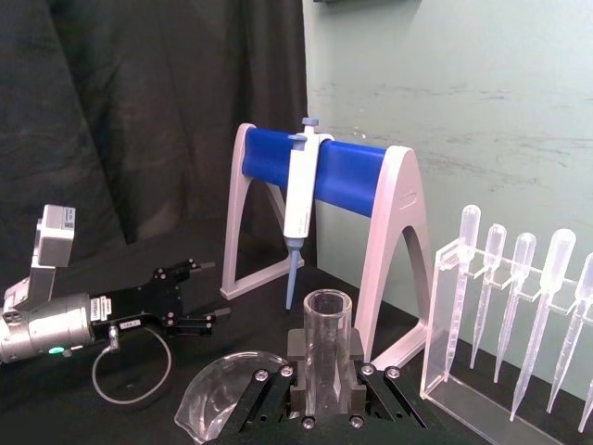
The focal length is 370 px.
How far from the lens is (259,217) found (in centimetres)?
100.9

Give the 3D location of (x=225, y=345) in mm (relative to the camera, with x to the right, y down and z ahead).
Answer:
(-101, 174, 519)

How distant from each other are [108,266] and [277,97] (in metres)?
0.536

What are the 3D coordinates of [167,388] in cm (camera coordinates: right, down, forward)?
(-16.0, 20.7, 45.1)

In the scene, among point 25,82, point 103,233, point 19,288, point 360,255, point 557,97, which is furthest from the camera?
point 360,255

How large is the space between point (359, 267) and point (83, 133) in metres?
0.757

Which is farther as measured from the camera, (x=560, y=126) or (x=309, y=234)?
(x=309, y=234)

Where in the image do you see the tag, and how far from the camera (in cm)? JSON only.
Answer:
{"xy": [130, 324], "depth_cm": 41.0}

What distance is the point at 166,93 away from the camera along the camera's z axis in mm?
783

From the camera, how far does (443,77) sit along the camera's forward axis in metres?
0.691

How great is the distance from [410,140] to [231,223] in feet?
1.456

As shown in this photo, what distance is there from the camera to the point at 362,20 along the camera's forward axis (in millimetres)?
775

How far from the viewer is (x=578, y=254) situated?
0.626m

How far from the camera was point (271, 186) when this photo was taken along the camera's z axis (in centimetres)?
60.5

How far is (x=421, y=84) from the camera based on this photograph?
2.390 ft

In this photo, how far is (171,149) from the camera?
83.5 centimetres

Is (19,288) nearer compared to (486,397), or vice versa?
(19,288)

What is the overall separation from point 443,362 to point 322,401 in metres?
0.310
